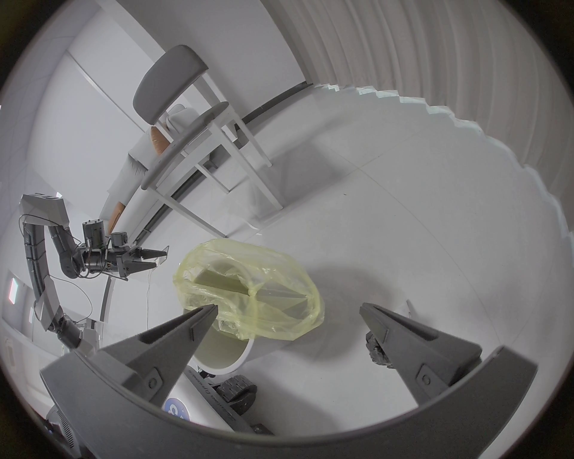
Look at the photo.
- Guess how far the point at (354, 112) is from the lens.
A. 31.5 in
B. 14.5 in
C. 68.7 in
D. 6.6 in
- A.
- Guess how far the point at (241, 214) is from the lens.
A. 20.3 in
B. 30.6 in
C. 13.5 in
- B.
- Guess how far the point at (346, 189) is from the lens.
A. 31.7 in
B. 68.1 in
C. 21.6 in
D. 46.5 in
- C.
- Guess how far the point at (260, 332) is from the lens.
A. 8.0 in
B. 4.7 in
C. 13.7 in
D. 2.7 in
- A.
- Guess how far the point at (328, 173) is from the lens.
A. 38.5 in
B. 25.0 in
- B.
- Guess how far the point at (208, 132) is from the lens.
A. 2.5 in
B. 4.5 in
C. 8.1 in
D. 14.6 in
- D.
